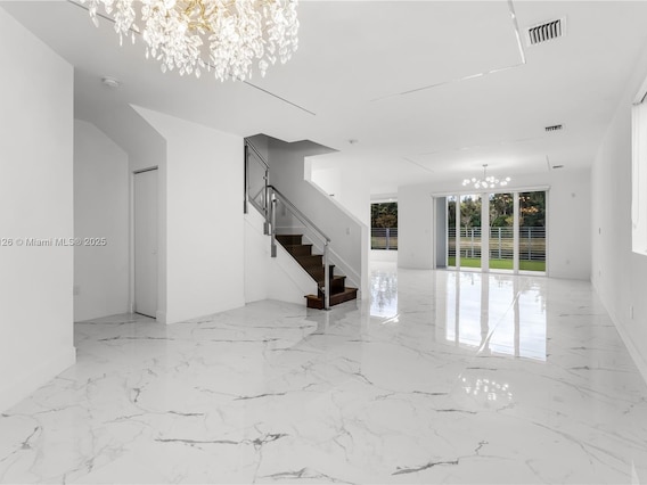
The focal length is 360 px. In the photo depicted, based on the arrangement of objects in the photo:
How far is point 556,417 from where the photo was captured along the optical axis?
91.6 inches

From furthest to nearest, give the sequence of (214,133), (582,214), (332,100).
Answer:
(582,214) > (214,133) > (332,100)

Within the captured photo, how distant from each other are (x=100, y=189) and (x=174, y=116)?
1516 millimetres

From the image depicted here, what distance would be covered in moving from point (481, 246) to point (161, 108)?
9.14 meters

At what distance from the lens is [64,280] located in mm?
3212

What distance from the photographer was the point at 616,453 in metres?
1.95

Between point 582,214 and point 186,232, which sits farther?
point 582,214

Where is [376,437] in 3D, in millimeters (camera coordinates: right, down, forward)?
(312, 1150, 2120)

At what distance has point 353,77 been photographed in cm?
361

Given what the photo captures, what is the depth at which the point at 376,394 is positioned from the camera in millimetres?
2673

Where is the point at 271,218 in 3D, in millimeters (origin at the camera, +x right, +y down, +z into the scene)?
(-972, -460, 6761)

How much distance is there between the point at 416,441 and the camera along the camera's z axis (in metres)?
2.07

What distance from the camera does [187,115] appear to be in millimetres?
4697

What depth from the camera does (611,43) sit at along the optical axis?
294cm

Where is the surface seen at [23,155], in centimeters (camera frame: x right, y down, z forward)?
(-228, -66, 274)

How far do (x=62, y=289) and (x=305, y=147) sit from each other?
4913 millimetres

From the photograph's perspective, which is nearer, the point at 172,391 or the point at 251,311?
the point at 172,391

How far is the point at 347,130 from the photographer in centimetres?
543

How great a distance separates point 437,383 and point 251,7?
2937 mm

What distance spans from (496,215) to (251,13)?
973cm

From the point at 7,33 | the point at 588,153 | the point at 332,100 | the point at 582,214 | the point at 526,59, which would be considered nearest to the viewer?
the point at 7,33

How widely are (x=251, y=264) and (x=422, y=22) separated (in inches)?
176

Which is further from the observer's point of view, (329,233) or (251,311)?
(329,233)
